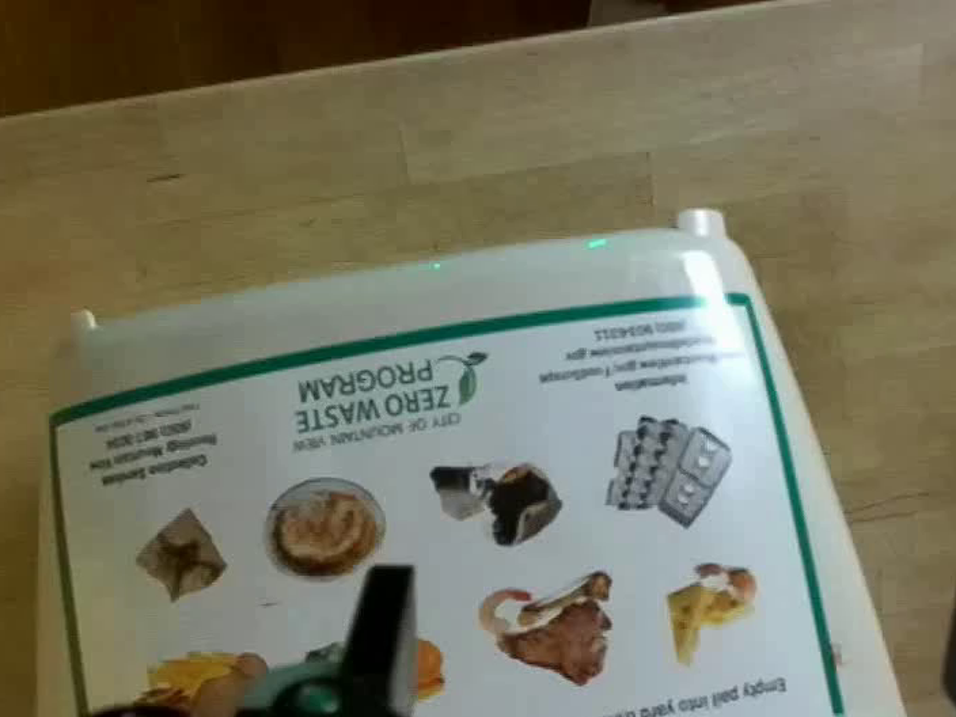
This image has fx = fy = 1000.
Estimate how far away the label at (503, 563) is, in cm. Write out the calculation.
Physical size ≈ 19.2 cm
Opposite edges: (69, 643), (801, 509)
Size in the image = √((801 - 69)² + (643 - 509)²) = 744 px
Distance = focal length × physical size / size in the image = 1000 × 19.2 / 744 = 25.8 cm
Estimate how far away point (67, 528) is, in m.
0.261
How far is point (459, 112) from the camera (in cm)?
37.0
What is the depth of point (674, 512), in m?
0.247
